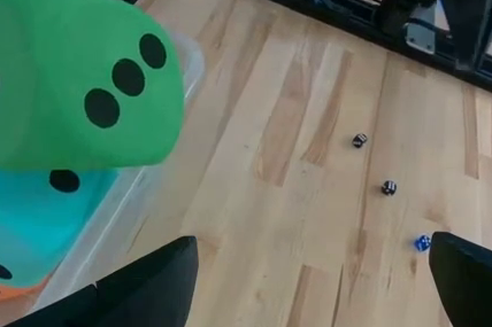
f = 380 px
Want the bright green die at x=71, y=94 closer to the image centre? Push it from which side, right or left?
Left.
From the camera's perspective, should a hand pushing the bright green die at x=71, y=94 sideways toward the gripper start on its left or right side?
Left.
